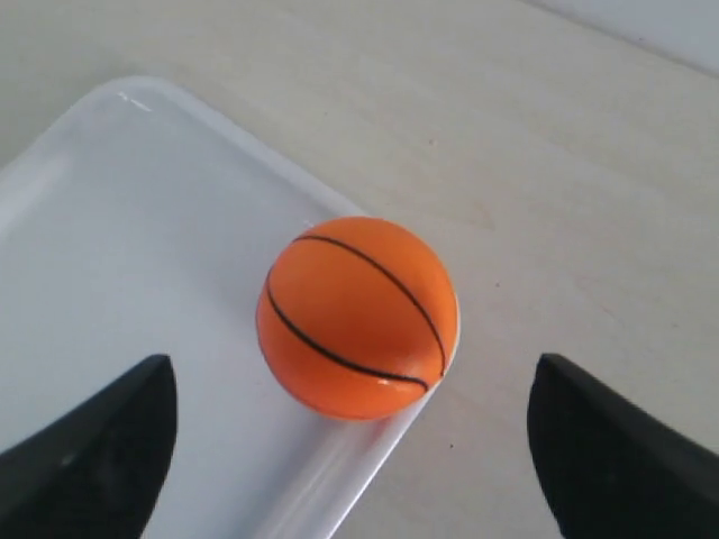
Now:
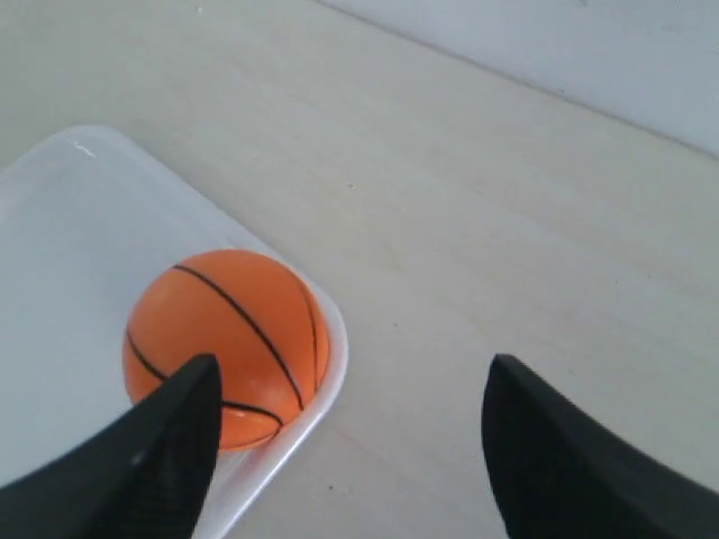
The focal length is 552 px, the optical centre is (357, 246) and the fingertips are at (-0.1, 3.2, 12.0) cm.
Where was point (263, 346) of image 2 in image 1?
[419, 316]
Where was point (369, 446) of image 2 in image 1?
[485, 405]
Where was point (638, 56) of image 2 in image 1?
out of view
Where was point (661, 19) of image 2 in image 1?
out of view
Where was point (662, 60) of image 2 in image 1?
out of view
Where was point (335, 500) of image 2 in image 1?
[453, 457]
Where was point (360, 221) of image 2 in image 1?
[443, 178]
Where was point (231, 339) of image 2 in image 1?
[390, 310]
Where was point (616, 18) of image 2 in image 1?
out of view
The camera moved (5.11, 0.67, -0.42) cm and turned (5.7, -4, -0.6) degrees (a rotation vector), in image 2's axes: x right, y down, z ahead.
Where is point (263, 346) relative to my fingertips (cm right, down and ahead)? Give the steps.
In image 1: (419, 316)
Lens distortion: small
With the camera's turn undone = (419, 316) rotated by (-5.7, 4, 0.6) degrees = (459, 375)
Disparity in x = 459 − 263 = 196 px
Pixels from centre = 459 − 357 = 102 px
Depth = (focal length × move right − pixels from centre × move ahead) / disparity = (552 × 5.11 − 102 × (-0.42)) / 196 = (2820.72 − (-42.84)) / 196 = 2863.56 / 196 = 14.6 cm
Right of the camera = (x − centre x) × depth / focal length = (263 − 357) × 14.6 / 552 = -2.5 cm
Down from the camera = (y − centre y) × depth / focal length = (346 − 246) × 14.6 / 552 = 2.6 cm
From the fingertips = (right, down, depth) − fingertips = (-2.5, 2.6, 14.6) − (-0.1, 3.2, 12.0) = (-2.4, -0.6, 2.6) cm
Is that point where the fingertips would close? no
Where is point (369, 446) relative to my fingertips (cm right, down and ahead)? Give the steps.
In image 1: (485, 405)
Lens distortion: small
With the camera's turn undone = (485, 405) rotated by (-5.7, 4, 0.6) degrees = (530, 472)
Disparity in x = 530 − 369 = 161 px
Pixels from centre = 530 − 357 = 173 px
Depth = (focal length × move right − pixels from centre × move ahead) / disparity = (552 × 5.11 − 173 × (-0.42)) / 161 = (2820.72 − (-72.66)) / 161 = 2893.38 / 161 = 18.0 cm
Right of the camera = (x − centre x) × depth / focal length = (369 − 357) × 18.0 / 552 = 0.4 cm
Down from the camera = (y − centre y) × depth / focal length = (446 − 246) × 18.0 / 552 = 6.5 cm
From the fingertips = (right, down, depth) − fingertips = (0.4, 6.5, 18.0) − (-0.1, 3.2, 12.0) = (0.5, 3.3, 6.0) cm
Is that point where the fingertips would close? no
